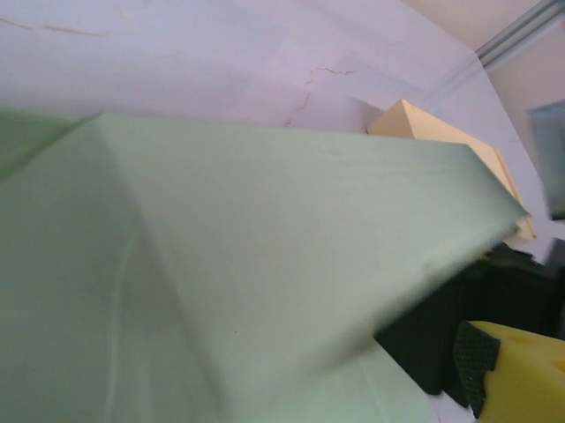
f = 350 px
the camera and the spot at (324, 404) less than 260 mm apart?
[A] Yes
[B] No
[A] Yes
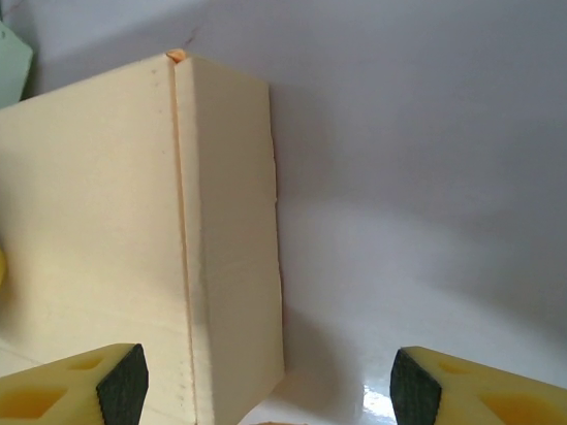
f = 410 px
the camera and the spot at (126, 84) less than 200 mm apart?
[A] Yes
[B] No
[A] Yes
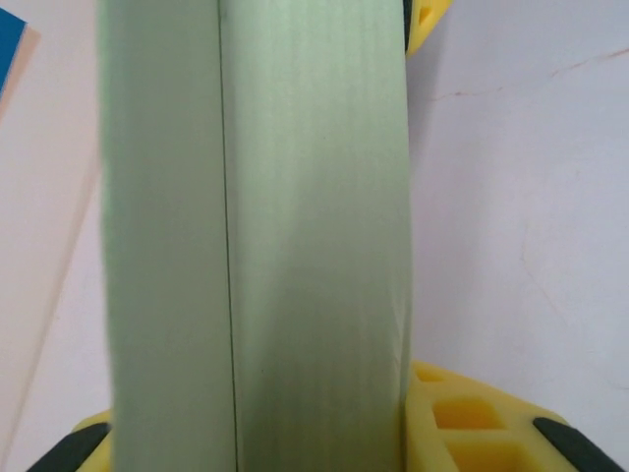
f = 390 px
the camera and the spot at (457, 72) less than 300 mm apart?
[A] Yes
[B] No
[A] Yes
